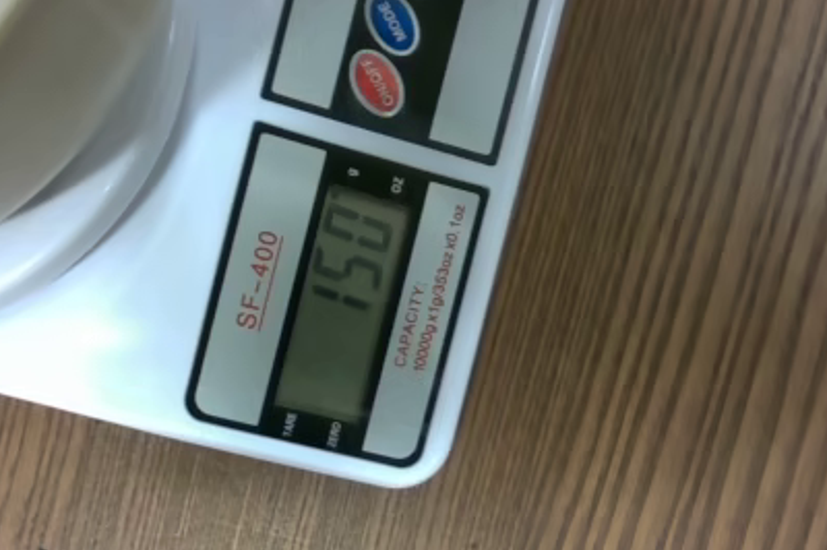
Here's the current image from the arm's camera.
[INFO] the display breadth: 20 millimeters
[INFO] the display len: 51 millimeters
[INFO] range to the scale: 151 millimeters
